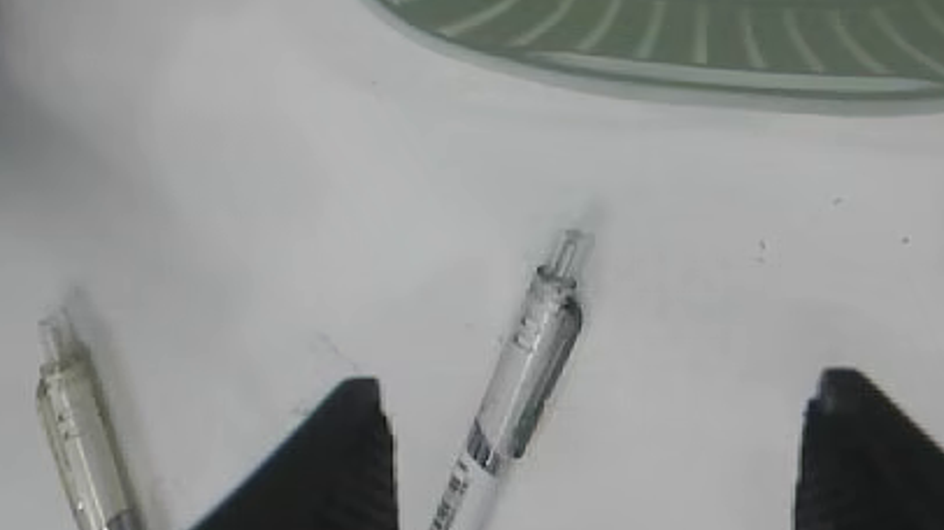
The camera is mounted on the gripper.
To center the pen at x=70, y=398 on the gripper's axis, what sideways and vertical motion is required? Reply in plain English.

Shift 12.9cm to the left and 10.1cm down.

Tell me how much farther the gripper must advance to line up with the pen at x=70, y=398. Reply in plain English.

I'd say 14.4cm.

